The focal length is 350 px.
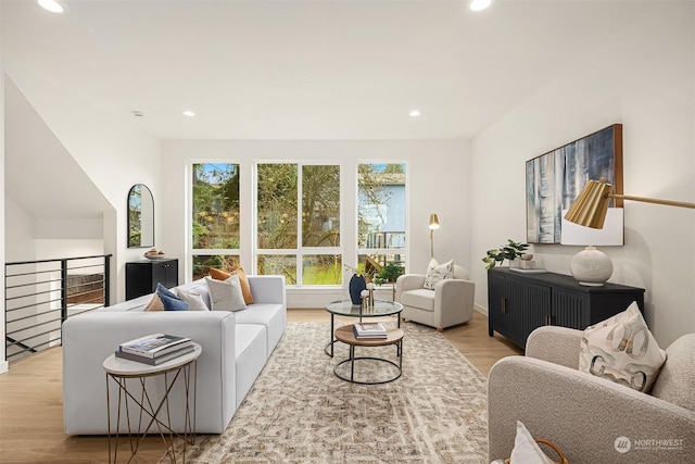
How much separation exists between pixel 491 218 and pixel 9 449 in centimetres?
502

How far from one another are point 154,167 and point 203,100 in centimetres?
202

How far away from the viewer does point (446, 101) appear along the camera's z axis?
388cm

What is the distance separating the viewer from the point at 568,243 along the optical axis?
2.48m

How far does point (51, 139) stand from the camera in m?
3.62

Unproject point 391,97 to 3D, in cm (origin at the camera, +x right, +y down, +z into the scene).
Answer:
(47, -144, 374)

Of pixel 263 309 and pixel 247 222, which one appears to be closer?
pixel 263 309

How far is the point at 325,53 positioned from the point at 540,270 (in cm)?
285

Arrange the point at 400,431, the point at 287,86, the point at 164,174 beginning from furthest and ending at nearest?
the point at 164,174
the point at 287,86
the point at 400,431

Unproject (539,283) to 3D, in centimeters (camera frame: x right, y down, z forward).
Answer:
(163, 43, 296)

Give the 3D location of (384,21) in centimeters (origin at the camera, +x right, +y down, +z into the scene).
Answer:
(26, -145, 241)

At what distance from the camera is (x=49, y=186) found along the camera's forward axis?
4152mm

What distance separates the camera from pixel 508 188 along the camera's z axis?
4.31m

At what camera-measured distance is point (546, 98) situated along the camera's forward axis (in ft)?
11.4

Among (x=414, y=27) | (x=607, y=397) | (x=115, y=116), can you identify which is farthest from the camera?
(x=115, y=116)

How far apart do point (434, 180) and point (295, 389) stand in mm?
3973

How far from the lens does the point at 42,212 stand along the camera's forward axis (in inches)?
182

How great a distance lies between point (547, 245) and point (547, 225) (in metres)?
0.20

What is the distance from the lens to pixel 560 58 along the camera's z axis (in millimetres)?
2920

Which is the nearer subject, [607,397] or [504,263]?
[607,397]

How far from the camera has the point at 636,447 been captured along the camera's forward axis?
3.37 feet

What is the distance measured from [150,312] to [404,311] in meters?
3.18

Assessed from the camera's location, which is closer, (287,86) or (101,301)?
(287,86)
